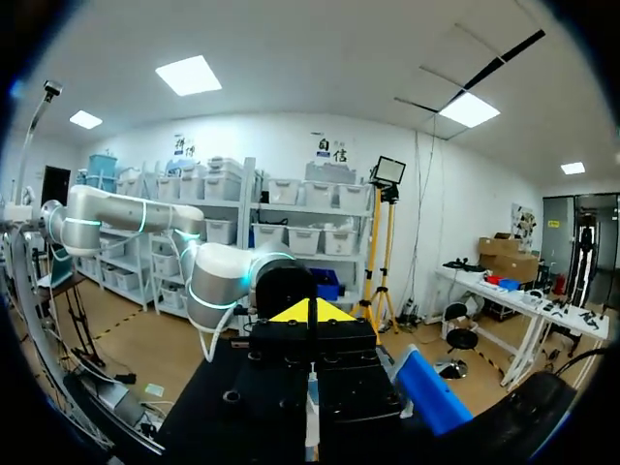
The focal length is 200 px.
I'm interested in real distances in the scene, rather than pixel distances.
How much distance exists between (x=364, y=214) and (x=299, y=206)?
1.924 ft

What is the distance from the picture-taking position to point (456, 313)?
1380 mm

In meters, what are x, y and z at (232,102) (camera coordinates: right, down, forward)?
(-0.995, -1.516, 2.033)

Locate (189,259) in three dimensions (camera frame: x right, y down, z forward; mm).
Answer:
(-333, 89, 468)

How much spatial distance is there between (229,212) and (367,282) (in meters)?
1.681

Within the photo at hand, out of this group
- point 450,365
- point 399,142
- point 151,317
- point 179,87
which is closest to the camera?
point 450,365

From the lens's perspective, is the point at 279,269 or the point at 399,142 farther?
the point at 399,142

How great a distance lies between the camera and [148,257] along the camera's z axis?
6.976 feet

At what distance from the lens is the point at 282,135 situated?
2.321m

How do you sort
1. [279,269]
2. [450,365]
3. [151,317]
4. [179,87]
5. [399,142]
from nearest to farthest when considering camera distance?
[279,269] < [450,365] < [179,87] < [151,317] < [399,142]

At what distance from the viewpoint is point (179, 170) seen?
2217 mm

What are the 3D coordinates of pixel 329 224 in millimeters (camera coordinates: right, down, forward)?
(136, -15, 1778)

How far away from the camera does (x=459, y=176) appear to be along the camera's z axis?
2470 millimetres

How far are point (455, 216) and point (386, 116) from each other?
172.0 centimetres

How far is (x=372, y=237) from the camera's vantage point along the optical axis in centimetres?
172.3

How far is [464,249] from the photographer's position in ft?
8.150

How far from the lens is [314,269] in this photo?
233.6 centimetres

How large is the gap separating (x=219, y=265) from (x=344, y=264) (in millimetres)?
2154

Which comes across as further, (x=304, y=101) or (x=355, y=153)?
(x=355, y=153)

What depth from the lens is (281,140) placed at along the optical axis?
2.322 metres

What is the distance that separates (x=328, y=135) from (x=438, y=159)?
5.312ft

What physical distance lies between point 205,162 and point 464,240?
3816mm
